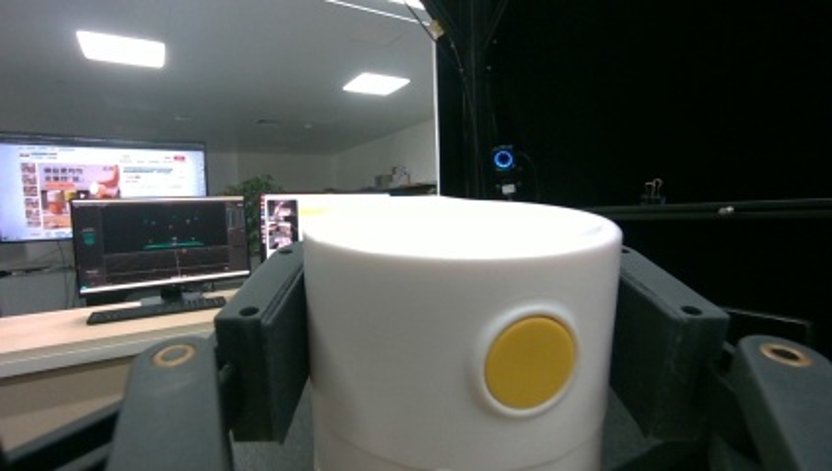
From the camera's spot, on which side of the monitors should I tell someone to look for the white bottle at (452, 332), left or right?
right
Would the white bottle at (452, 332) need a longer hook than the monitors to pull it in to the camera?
no
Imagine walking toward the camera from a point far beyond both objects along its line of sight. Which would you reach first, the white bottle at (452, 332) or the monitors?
the monitors
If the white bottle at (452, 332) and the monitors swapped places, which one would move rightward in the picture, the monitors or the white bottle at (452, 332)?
the monitors
